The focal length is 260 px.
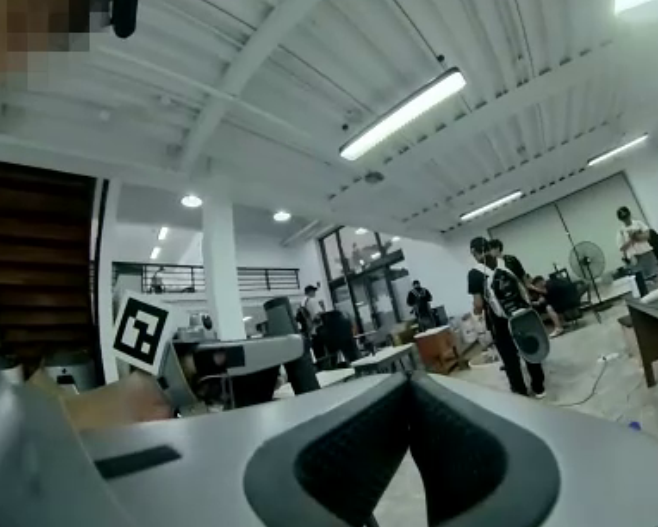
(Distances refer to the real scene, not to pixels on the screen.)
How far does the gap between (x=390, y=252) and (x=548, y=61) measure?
368.9 cm

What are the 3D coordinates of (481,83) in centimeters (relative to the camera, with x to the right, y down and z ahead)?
(126.9, -166.1, 177.9)

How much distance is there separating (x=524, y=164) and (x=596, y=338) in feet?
9.520

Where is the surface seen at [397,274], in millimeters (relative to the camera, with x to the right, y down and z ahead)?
(1200, 208, 4589)

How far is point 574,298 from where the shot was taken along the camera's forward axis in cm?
300.5

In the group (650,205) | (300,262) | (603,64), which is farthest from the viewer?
(300,262)

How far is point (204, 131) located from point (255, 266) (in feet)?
9.752

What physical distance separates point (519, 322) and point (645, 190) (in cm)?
349.4

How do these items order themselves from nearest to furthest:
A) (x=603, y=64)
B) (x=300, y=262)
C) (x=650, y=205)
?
(x=603, y=64) < (x=650, y=205) < (x=300, y=262)

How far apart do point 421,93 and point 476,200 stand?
2.890 metres

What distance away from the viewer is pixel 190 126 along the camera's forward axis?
6.545 feet

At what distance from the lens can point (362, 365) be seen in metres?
2.727

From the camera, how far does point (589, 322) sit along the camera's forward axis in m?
2.767

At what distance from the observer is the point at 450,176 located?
132.81 inches

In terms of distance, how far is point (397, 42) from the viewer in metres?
1.453

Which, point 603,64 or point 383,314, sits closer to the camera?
point 603,64

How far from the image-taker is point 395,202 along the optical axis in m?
3.920

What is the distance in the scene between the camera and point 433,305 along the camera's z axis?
446.1cm

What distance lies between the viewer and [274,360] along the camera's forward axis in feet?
0.880

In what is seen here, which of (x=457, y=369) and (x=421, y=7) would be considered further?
(x=457, y=369)

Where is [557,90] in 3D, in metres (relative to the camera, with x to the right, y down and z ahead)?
(1.992, -1.659, 1.510)

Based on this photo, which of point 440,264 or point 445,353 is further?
point 440,264

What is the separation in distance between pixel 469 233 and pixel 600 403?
350.7 centimetres
